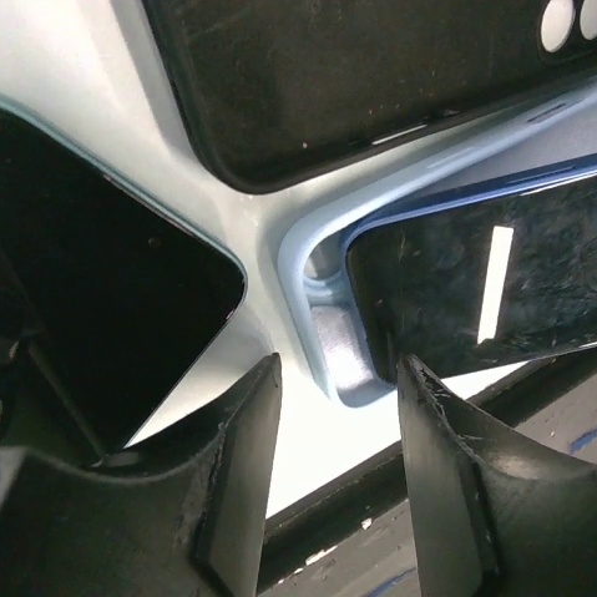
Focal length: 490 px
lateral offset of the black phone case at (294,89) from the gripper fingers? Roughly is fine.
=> 0.01 metres left.
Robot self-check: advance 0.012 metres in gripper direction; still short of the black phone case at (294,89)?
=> Yes
